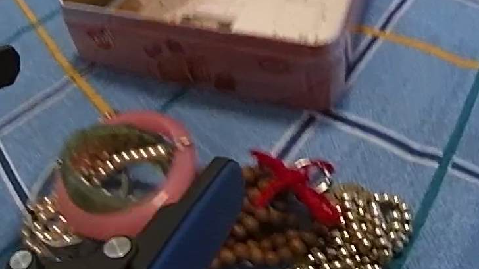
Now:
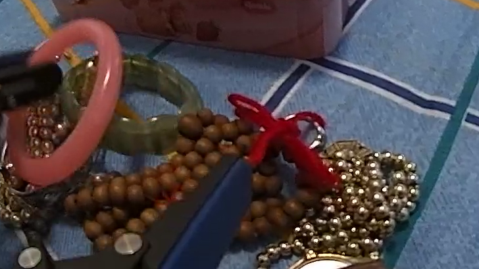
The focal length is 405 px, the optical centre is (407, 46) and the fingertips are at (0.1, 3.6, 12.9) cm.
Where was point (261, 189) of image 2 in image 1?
[280, 224]
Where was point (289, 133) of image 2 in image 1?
[301, 179]
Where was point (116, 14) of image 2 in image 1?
[138, 60]
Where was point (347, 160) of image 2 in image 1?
[352, 201]
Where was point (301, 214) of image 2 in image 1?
[313, 243]
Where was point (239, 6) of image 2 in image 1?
[256, 64]
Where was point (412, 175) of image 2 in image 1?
[406, 214]
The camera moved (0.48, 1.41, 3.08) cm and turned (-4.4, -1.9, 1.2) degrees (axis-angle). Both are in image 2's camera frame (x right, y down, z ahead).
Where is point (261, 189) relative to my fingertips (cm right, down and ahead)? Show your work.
Match in image 1: (280, 224)
Lens distortion: noticeable, but triangulation still works here
Without the rotation = (280, 224) rotated by (4.4, 1.9, -1.2) degrees = (301, 189)
Shift in x = 301 - 261 = 40 px
Pixels from centre = 301 - 407 = -106 px
Depth = (focal length × move right - pixels from centre × move ahead) / shift = (405 × 0.48 - (-106) × 3.08) / 40 = (194.4 - (-326.48)) / 40 = 520.88 / 40 = 13.0 cm
Right of the camera ≈ -5.2 cm
Down from the camera ≈ 5.1 cm
Offset = (right, down, depth) - fingertips = (-5.2, 5.1, 13.0) - (0.1, 3.6, 12.9) = (-5.3, 1.5, 0.1) cm
Would the fingertips close on that exact spot? no
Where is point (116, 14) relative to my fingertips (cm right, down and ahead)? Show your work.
Match in image 1: (138, 60)
Lens distortion: too large to triangulate
Estimated depth ≈ 18.4 cm
Right of the camera ≈ -16.4 cm
Down from the camera ≈ -1.8 cm
Offset = (right, down, depth) - fingertips = (-16.4, -1.8, 18.4) - (0.1, 3.6, 12.9) = (-16.5, -5.4, 5.5) cm
Would the fingertips close on that exact spot? no
